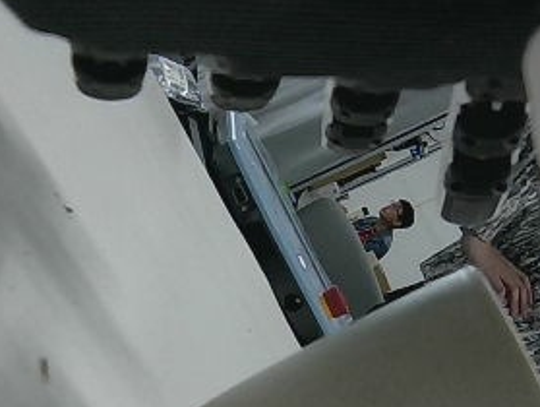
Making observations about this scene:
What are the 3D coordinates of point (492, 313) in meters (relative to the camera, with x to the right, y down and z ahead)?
(0.040, 0.020, 0.159)

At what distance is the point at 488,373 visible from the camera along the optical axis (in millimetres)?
154

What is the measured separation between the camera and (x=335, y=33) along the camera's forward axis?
88 mm

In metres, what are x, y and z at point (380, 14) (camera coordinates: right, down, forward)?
(0.010, -0.017, 0.086)

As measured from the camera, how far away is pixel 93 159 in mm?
362

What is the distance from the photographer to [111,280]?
1.019 ft

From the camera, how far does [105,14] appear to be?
0.284 feet

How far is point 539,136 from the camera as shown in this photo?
0.267 ft

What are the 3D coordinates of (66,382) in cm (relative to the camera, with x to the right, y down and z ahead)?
(-5.3, 4.7, 23.2)

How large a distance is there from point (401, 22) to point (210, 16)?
0.71 inches

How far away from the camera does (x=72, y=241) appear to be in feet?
0.95

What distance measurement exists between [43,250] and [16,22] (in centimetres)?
12.0

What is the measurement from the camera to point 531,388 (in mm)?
150

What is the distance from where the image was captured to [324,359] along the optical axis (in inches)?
6.73
